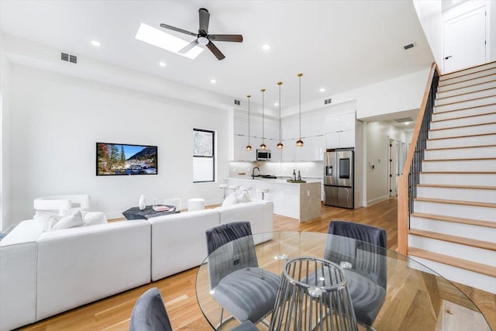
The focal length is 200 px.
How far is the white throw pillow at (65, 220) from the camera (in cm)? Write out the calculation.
Opposite edges: (51, 228), (83, 223)
Actual span ≈ 32.7 cm
Span in pixels = √((83 - 51)² + (228 - 223)²) = 32 px
Depth = focal length · actual span / span in pixels = 200 · 32.7 / 32 = 204.4 cm
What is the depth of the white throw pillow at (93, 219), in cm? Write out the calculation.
Opposite edges: (82, 219), (106, 216)
Actual span ≈ 26.5 cm
Span in pixels = √((106 - 82)² + (219 - 216)²) = 24 px
Depth = focal length · actual span / span in pixels = 200 · 26.5 / 24 = 220.8 cm
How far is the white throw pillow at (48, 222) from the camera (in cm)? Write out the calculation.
Opposite edges: (33, 217), (60, 217)
Actual span ≈ 27.8 cm
Span in pixels = 60 - 33 = 27 px
Depth = focal length · actual span / span in pixels = 200 · 27.8 / 27 = 205.9 cm
